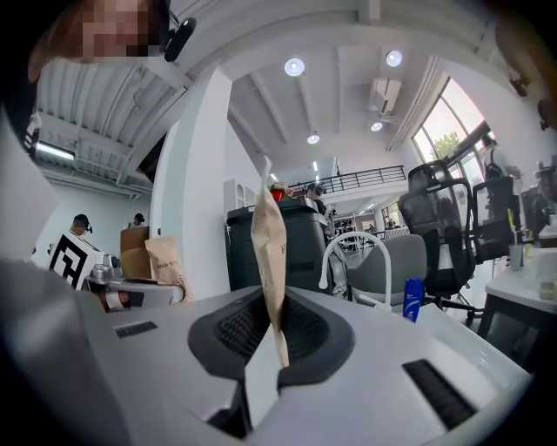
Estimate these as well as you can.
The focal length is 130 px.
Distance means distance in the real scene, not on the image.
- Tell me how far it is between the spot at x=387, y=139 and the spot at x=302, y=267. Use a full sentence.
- The vector from the spot at x=387, y=139 to the spot at x=302, y=267 has a length of 718 cm.
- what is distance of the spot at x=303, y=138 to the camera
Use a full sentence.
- The spot at x=303, y=138 has a depth from the camera of 532 cm.
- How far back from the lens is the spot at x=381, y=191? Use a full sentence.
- The estimated depth of the spot at x=381, y=191 from the camera is 478 cm.
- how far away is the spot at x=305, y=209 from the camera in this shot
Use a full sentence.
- The estimated depth of the spot at x=305, y=209 from the camera is 64 cm.
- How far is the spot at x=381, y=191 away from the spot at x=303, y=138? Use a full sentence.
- The real-world distance between the spot at x=381, y=191 and the spot at x=303, y=138 is approximately 420 cm.
